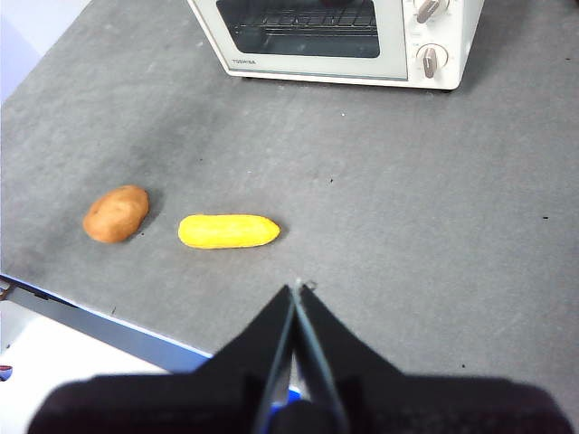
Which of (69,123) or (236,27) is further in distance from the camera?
(69,123)

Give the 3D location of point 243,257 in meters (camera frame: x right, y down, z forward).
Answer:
(-0.068, 0.053, 0.521)

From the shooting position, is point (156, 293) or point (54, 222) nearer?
point (156, 293)

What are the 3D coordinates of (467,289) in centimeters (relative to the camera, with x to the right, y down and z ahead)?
(17.7, 7.7, 42.7)

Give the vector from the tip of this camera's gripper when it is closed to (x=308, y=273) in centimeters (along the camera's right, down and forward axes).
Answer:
(1.3, 4.3, 35.2)

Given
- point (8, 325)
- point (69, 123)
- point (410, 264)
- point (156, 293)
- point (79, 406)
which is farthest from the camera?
point (69, 123)

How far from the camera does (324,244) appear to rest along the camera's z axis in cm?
49.9

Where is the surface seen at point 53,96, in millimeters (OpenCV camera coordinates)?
(-491, -242, 828)

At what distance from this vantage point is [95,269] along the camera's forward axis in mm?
575

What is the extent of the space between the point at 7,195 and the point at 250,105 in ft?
1.49

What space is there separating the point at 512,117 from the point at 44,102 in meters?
0.84

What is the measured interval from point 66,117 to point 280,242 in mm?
543

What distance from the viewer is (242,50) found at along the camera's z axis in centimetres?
61.2

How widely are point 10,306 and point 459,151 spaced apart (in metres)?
0.65

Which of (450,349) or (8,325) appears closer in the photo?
(450,349)

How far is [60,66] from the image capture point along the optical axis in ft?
2.90

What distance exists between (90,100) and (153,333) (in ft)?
1.68

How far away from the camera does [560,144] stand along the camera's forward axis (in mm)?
478

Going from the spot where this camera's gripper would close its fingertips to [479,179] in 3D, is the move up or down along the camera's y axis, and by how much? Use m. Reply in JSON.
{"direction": "up", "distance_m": 0.069}

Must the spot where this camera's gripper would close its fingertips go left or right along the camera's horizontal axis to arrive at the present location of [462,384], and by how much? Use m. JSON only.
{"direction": "right", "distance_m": 0.023}

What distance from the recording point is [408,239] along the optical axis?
47.2 cm

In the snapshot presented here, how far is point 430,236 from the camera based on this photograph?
467 mm

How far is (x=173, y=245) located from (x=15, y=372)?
0.26 meters

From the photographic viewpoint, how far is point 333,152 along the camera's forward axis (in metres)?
0.57

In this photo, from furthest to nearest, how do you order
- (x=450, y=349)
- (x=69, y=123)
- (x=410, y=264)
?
(x=69, y=123)
(x=410, y=264)
(x=450, y=349)

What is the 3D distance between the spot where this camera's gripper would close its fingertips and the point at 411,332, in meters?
0.33

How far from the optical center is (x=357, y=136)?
1.860 ft
